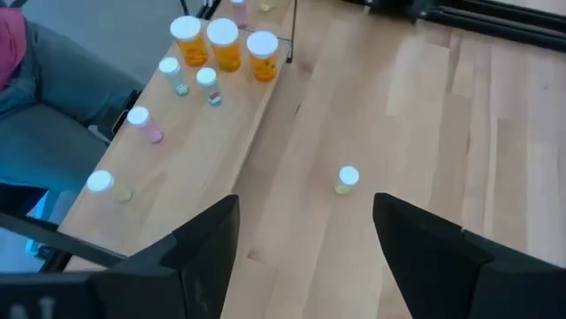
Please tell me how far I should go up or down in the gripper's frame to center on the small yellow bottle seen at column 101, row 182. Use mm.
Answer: Down 89 millimeters
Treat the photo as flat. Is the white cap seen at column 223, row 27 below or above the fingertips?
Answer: Above
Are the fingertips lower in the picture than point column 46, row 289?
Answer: No
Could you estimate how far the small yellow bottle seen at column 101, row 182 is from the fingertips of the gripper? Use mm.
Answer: Around 316 millimeters
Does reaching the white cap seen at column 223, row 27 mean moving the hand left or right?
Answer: Left
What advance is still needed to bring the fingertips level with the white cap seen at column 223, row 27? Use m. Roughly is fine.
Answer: Around 0.36 meters
